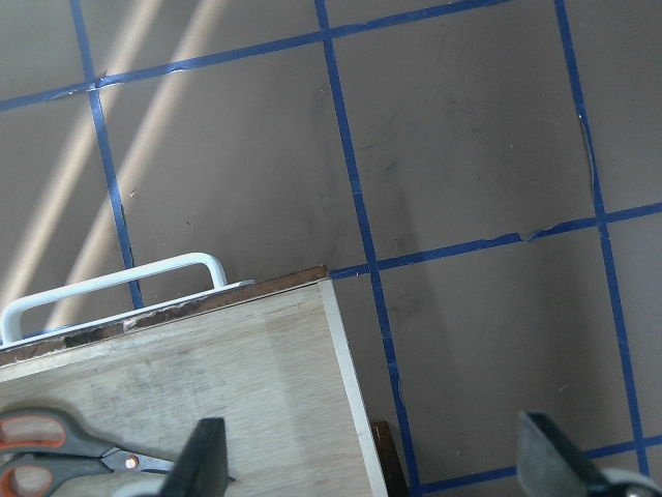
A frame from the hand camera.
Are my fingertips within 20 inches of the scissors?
Yes
